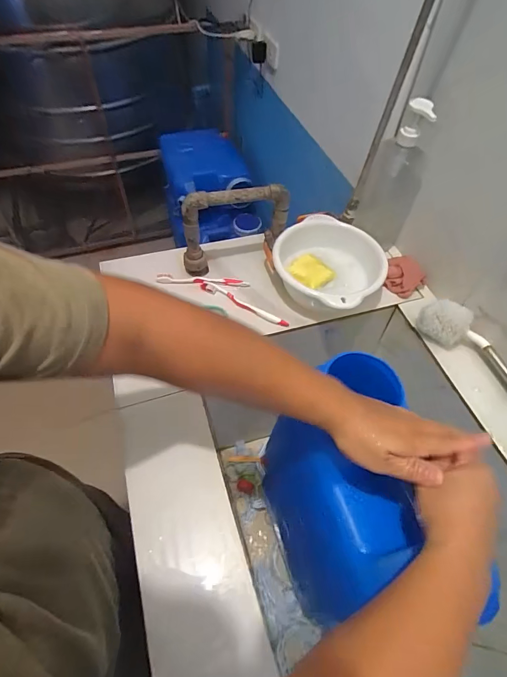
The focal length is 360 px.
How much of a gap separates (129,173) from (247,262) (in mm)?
1326

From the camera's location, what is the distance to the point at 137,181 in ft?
5.909

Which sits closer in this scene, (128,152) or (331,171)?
(331,171)

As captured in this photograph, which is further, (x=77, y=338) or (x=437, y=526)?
(x=437, y=526)

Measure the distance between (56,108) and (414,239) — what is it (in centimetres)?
154.9

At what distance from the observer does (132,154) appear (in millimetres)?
1661

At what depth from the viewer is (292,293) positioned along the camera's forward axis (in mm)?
694

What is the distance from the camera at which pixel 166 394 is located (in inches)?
22.70

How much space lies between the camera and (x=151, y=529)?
484 mm

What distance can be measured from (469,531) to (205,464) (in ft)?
1.079

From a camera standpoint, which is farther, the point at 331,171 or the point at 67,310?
the point at 331,171

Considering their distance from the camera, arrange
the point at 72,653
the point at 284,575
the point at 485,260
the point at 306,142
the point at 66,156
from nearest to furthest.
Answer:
the point at 72,653 → the point at 485,260 → the point at 284,575 → the point at 306,142 → the point at 66,156

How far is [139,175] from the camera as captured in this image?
1.759 m

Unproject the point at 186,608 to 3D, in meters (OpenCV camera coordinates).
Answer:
(-0.080, 0.322, 0.435)

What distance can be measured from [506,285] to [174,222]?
140.4cm

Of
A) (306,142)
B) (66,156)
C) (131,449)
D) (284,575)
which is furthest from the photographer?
(66,156)

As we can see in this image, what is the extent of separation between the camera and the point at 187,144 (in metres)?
1.583

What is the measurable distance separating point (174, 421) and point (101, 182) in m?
1.558

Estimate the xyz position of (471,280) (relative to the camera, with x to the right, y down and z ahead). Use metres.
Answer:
(0.386, -0.103, 0.645)

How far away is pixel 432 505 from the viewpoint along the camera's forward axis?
1.163 ft

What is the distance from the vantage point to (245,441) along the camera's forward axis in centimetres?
93.9

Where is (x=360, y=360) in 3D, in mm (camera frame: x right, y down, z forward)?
(152, 31, 514)

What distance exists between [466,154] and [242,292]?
1.436 feet
